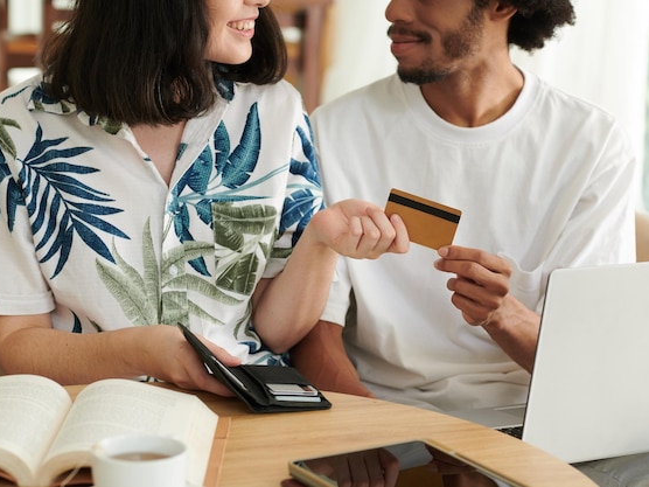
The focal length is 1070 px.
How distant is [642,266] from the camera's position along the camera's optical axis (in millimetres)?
1333

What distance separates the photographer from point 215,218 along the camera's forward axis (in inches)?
64.4

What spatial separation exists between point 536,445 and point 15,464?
641 millimetres

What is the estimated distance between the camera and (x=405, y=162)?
1.91 m

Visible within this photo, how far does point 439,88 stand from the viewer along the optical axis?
1953 millimetres

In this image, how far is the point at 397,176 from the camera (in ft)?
6.24

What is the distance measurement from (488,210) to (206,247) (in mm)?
536

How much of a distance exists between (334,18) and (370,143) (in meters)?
2.27

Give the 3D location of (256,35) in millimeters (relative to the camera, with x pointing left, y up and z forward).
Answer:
(111, 337, 1727)

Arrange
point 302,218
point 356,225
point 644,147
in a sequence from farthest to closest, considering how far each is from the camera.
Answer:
point 644,147
point 302,218
point 356,225

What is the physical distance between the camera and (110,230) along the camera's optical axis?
5.18 feet

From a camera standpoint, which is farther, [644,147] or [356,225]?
[644,147]

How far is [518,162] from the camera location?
189 centimetres

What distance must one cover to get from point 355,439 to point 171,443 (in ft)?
1.08

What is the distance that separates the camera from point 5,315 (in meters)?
1.55

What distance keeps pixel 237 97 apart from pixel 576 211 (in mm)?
626

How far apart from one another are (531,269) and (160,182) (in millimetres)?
685

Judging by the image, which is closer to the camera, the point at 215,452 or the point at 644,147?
the point at 215,452

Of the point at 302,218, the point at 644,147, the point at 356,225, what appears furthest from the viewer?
the point at 644,147

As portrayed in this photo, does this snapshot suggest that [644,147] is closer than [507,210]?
No

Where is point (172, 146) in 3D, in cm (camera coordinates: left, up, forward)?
(23, 15, 165)

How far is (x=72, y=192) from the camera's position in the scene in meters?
1.58

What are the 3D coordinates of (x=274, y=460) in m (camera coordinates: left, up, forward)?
(0.05, -0.23, 1.13)
